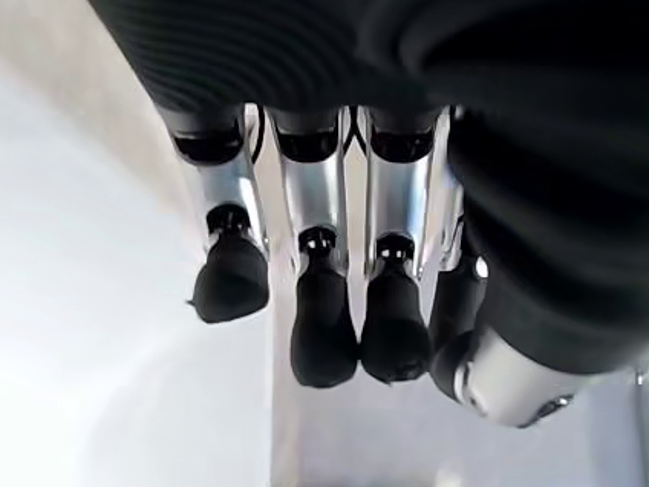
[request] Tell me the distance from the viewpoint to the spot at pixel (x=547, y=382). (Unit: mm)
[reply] about 81 millimetres
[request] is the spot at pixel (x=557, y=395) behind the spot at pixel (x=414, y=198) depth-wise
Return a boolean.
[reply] false
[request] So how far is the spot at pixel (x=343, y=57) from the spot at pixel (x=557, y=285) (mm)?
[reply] about 42 millimetres
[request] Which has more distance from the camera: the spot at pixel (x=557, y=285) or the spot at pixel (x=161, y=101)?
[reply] the spot at pixel (x=161, y=101)
